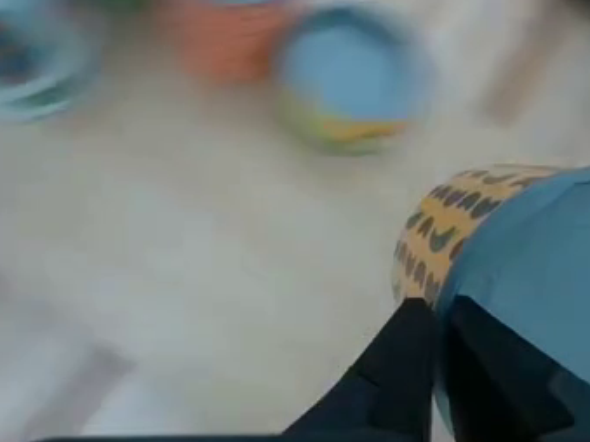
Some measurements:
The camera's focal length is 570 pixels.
Range to the point at (465, 434), in inches? Reply in plain English.
Close to 3.3 inches.

Distance of the point at (70, 387) from camera < 20 inches?
Yes

Taking 20 inches as the threshold, is the point at (56, 174) beyond it from the camera?
No

